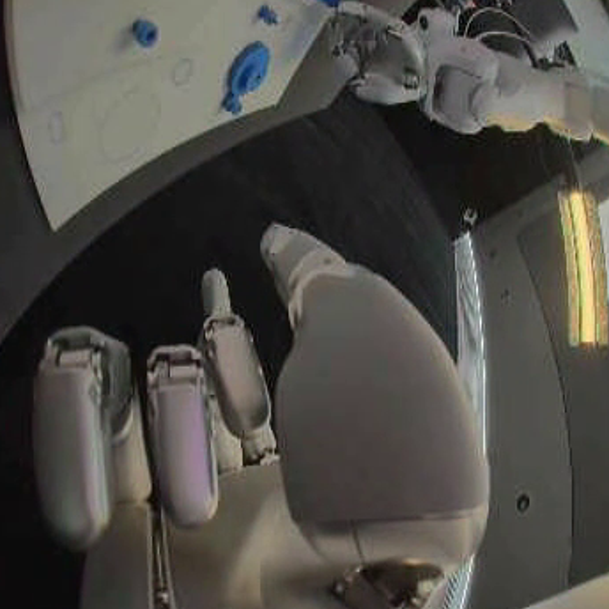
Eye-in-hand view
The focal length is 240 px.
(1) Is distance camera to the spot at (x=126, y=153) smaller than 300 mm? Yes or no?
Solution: Yes
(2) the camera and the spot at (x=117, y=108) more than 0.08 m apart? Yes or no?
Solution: Yes
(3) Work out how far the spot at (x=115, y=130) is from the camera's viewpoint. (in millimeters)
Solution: The depth is 142 mm.
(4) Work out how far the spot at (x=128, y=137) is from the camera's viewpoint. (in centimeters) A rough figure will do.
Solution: Approximately 16 cm.
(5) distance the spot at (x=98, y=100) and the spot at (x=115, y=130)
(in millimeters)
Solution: Roughly 38 mm in a straight line.
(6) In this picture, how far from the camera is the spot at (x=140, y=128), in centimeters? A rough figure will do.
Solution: The depth is 17 cm.
